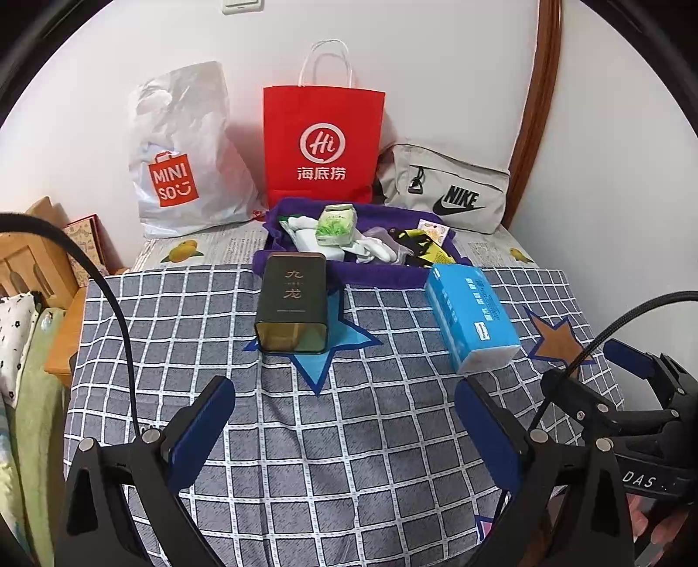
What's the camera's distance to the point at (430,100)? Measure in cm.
That's 50.3 cm.
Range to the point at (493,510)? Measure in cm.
The point at (493,510) sits about 19.1 cm away.
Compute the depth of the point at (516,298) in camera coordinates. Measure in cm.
Depth: 43.2 cm.
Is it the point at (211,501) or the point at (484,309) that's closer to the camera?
The point at (211,501) is closest.
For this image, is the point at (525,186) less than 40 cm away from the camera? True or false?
false
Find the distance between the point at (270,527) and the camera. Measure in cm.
Estimated at 17.7 cm.
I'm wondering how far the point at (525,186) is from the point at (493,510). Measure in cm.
That's roughly 86.2 cm.
